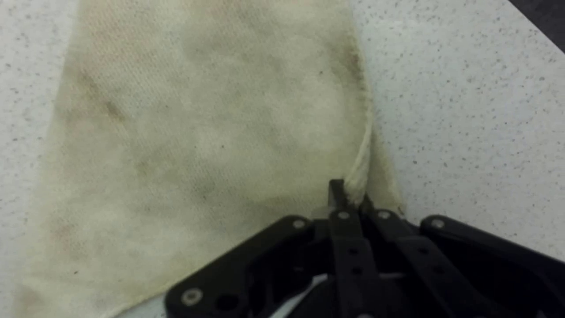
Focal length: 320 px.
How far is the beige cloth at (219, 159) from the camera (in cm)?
18.6
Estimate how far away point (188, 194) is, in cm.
19.3
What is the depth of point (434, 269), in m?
0.090
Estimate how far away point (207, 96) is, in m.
0.182
